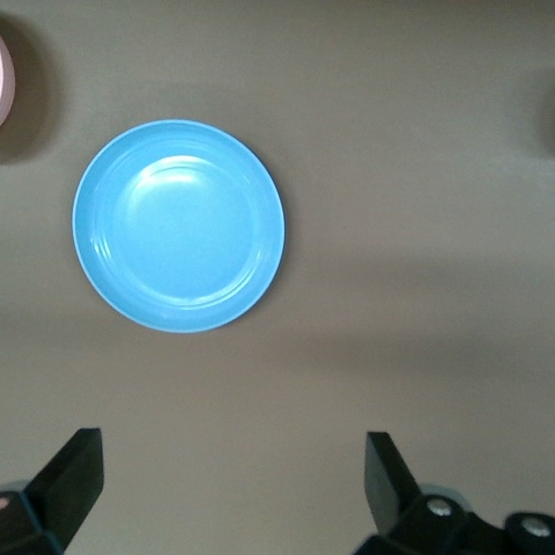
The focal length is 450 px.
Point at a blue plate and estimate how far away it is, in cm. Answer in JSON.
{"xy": [178, 228], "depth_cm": 43.4}
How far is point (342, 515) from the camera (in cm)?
50.4
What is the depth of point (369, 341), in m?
0.460
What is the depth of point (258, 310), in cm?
45.6
